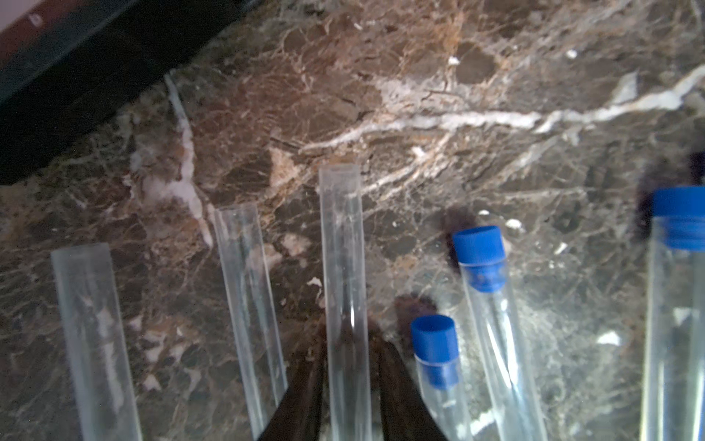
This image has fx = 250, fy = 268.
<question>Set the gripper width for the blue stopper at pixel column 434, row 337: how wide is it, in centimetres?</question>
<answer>about 1.4 cm</answer>
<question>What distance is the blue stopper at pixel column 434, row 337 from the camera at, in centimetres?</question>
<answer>about 8.5 cm</answer>
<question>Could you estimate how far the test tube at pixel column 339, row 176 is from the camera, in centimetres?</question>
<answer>about 9.8 cm</answer>
